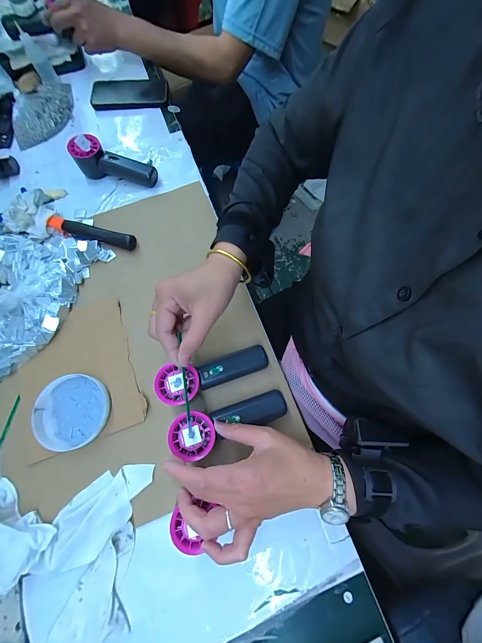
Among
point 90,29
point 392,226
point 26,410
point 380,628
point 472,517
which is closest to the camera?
point 392,226

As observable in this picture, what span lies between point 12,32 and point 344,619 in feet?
3.872

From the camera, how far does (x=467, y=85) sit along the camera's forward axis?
147 millimetres

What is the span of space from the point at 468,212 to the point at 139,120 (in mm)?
660

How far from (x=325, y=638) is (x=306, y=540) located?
0.318 ft

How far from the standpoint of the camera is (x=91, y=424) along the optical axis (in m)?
0.360

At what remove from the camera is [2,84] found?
1.793 feet

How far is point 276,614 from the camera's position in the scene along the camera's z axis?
305mm

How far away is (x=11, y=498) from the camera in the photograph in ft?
1.105

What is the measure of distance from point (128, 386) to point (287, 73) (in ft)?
2.887

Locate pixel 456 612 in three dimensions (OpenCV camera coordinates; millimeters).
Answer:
(349, 473, 414)

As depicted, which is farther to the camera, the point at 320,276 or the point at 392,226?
the point at 320,276

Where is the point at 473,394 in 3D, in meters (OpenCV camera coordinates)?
(0.148, 0.046, 0.163)

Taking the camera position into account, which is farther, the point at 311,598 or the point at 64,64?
the point at 64,64

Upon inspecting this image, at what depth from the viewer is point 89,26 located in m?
0.554

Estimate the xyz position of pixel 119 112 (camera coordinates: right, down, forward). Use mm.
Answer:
(-271, -465, 570)

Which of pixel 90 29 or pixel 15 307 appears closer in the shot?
pixel 15 307

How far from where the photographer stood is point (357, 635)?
0.980 ft

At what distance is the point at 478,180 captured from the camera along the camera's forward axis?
5.74 inches

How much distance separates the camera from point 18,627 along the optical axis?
304 mm

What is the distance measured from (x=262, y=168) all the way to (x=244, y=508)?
0.387 meters

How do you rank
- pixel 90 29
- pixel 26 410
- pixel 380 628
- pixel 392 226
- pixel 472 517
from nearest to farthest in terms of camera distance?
pixel 392 226 → pixel 472 517 → pixel 380 628 → pixel 26 410 → pixel 90 29

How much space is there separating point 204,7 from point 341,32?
1.016 meters
